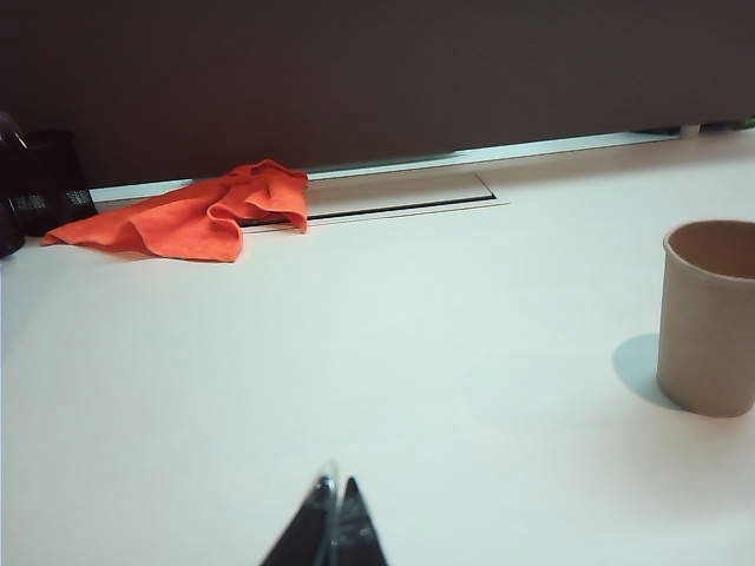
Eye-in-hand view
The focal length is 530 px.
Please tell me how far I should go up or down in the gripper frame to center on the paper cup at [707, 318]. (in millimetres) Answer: 69 mm down
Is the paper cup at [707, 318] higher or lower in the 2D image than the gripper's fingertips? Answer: higher
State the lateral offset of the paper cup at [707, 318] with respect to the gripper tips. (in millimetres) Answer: 170 mm to the right
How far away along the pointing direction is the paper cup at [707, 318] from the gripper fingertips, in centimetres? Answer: 16.8 cm
